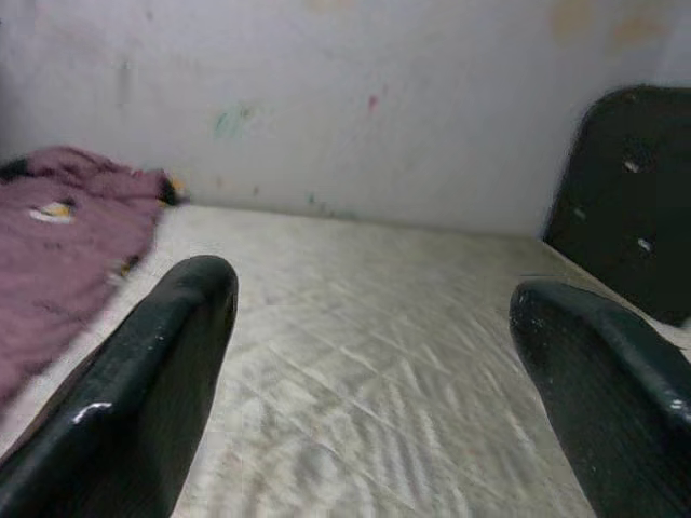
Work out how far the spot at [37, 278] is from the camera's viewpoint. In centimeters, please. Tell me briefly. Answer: Roughly 81.3 centimeters.
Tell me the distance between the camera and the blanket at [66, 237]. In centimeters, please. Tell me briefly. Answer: Looks like 96.5 centimeters.
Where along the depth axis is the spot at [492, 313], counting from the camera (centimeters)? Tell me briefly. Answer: Estimated at 102.1 centimeters.
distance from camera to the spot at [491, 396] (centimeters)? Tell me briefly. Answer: About 74.1 centimeters from the camera.
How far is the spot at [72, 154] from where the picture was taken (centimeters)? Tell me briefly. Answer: 125.6 centimeters from the camera.
